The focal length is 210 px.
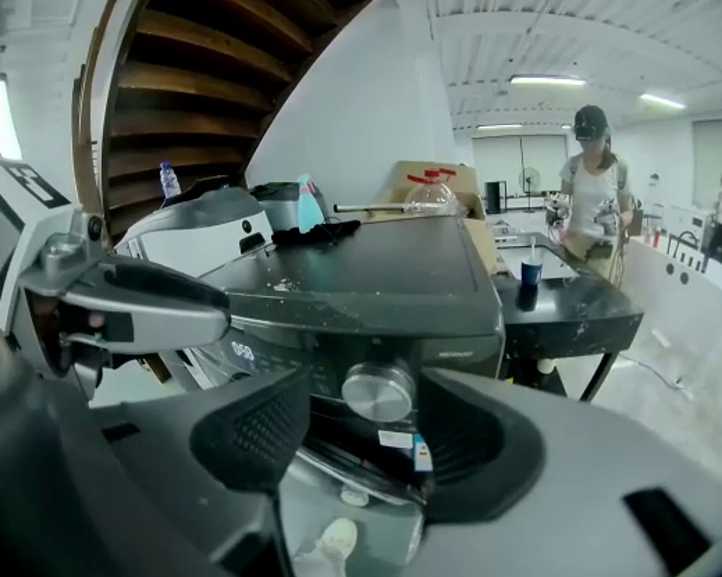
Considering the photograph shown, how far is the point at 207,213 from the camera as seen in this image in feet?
1.959

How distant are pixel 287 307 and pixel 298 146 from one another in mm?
1718

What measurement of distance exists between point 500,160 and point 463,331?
272.73 inches

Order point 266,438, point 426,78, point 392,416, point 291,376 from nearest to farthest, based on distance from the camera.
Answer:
point 266,438, point 291,376, point 392,416, point 426,78

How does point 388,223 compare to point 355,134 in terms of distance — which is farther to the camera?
point 355,134

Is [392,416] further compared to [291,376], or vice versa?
[392,416]

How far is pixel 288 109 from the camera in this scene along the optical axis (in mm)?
1268

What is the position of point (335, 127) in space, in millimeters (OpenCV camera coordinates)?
(-191, -1198, 1299)

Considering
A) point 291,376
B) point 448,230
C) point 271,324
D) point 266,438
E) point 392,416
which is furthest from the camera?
point 448,230

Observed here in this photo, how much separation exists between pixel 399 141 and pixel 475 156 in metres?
5.253

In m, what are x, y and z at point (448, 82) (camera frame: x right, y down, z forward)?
(1.473, -3.369, 2.375)

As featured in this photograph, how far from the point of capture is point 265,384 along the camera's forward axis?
73 millimetres

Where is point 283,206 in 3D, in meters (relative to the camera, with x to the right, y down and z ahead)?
(-0.467, -0.482, 1.149)

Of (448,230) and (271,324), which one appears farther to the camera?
(448,230)

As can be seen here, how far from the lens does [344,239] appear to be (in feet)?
1.669

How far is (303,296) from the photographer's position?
25.1 centimetres

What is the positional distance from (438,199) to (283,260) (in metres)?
0.697

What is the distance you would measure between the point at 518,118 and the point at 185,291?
6.720 meters

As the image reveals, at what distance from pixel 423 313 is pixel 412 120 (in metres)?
1.613

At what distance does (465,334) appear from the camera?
150mm

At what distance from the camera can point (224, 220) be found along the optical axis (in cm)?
63.9

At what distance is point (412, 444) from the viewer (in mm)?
220

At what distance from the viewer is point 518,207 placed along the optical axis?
5.156 metres
